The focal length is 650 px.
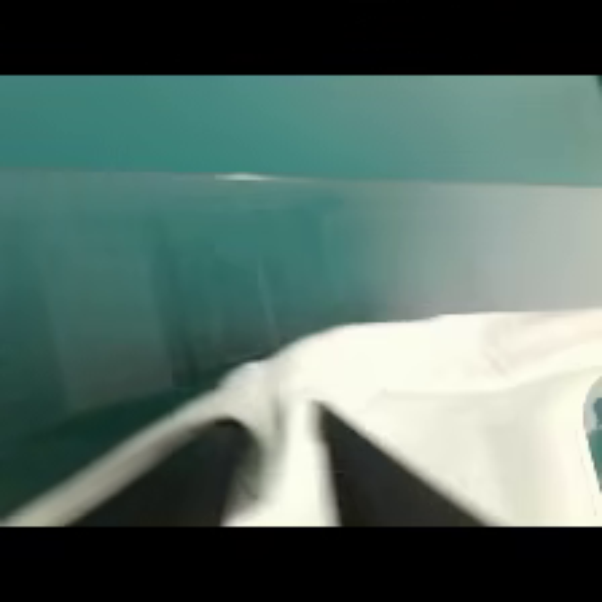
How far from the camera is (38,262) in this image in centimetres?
36.4

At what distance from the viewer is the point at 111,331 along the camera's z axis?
1.245 feet

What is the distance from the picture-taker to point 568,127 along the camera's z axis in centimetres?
90.1

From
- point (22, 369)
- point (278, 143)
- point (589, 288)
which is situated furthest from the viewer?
point (589, 288)

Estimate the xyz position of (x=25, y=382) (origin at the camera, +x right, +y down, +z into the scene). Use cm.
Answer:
(-13.4, 3.7, 34.1)

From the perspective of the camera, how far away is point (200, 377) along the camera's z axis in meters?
0.409

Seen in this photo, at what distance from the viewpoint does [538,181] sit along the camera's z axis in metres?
0.792

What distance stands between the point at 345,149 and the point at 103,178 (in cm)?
23.9

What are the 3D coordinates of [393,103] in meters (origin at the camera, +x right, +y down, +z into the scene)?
(0.112, -0.206, 0.636)

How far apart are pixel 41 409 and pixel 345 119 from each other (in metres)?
0.375

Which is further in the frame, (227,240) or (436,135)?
(436,135)

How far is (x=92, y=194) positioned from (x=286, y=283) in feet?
0.501

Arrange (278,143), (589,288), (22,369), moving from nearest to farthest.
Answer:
(22,369) < (278,143) < (589,288)

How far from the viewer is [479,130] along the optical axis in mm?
734

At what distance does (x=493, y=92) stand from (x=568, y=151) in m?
0.168

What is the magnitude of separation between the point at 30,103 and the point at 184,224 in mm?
118

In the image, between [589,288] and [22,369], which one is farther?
[589,288]

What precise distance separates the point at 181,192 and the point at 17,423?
190 mm

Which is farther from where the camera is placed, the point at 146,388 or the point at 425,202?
the point at 425,202

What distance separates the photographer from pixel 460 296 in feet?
2.014

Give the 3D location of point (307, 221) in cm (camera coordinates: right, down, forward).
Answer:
(2.2, -7.2, 51.2)

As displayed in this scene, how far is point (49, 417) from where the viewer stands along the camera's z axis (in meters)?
0.343

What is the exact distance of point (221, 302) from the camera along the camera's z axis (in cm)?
43.5
